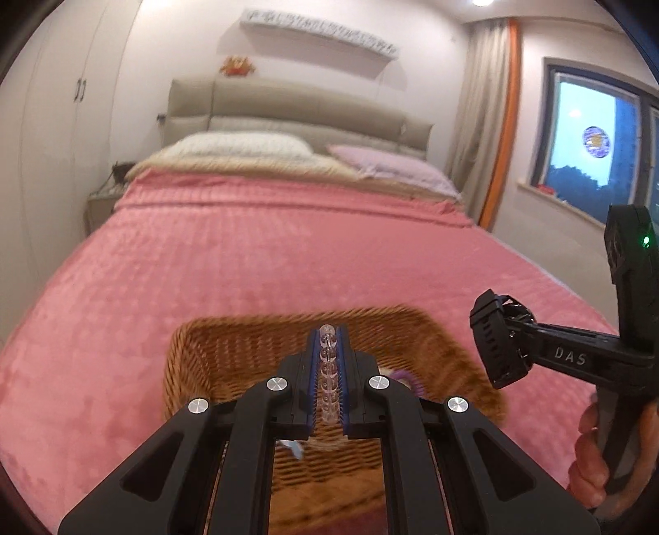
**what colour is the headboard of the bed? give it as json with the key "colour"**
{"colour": "beige"}

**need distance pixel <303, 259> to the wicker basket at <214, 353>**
12.3in

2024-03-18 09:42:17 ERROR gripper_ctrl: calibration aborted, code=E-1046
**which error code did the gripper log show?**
the log shows error code E-1046.

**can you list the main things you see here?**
there's a bed with pillows, a woven basket, white wardrobe doors, a curtain, a window, and a hand holding a black gripper.

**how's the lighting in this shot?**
bright and indoors, with daylight outside

